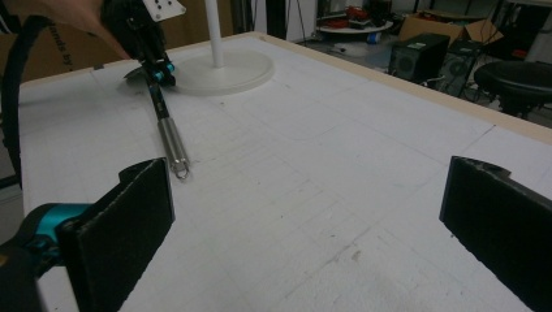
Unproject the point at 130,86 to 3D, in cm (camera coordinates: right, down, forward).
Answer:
(-25.9, -12.4, 50.3)

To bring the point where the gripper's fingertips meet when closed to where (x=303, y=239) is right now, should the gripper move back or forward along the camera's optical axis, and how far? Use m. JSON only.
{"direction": "forward", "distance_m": 0.122}

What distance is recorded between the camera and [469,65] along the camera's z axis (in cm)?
150.6

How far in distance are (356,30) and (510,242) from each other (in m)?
3.000

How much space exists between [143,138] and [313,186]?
0.230 m

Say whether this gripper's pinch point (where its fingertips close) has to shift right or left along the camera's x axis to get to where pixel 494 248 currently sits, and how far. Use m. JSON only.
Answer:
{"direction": "right", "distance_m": 0.048}

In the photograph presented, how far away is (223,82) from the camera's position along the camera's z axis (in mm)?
477

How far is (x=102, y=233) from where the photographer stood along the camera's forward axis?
0.056 metres

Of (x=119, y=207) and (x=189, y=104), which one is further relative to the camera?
(x=189, y=104)

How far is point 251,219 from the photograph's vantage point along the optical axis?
0.254 metres

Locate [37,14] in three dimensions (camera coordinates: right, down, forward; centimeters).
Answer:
(-30.5, -18.0, 36.0)

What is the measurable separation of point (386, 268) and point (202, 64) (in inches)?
19.12

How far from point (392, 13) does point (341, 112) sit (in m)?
3.289

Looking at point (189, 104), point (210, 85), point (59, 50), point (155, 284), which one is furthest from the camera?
point (59, 50)

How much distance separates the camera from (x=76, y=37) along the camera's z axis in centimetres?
159.5

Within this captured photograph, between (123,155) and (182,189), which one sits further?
(123,155)

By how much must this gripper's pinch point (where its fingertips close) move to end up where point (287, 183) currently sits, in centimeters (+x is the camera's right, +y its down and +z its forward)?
(0.2, 2.2, 17.7)

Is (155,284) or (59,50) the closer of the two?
(155,284)

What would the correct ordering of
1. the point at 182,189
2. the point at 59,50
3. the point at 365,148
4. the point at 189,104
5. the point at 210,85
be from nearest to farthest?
the point at 182,189, the point at 365,148, the point at 189,104, the point at 210,85, the point at 59,50

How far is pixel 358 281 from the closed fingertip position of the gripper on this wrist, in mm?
136

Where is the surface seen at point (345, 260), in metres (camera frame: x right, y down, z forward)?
(0.054, 0.081, 0.218)

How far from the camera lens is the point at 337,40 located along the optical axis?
114.41 inches

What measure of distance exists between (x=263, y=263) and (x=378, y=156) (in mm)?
181

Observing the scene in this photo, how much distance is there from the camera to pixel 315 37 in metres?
2.818

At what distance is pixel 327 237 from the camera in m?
0.236

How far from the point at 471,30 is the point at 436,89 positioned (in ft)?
2.927

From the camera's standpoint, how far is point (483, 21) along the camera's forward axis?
216.9 centimetres
